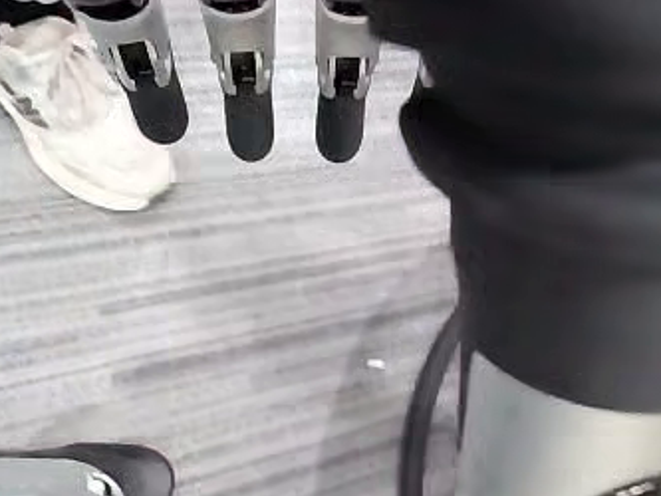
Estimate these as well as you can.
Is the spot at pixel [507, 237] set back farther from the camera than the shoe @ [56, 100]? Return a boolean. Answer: false
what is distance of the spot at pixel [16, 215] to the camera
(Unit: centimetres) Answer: About 55.4 centimetres from the camera.
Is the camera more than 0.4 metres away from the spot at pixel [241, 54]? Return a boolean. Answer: false
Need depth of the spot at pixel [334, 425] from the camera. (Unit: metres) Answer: The spot at pixel [334, 425] sits about 0.590 metres away.
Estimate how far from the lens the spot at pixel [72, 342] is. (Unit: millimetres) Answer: 535 millimetres from the camera.
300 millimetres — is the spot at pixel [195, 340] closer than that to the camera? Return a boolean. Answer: false
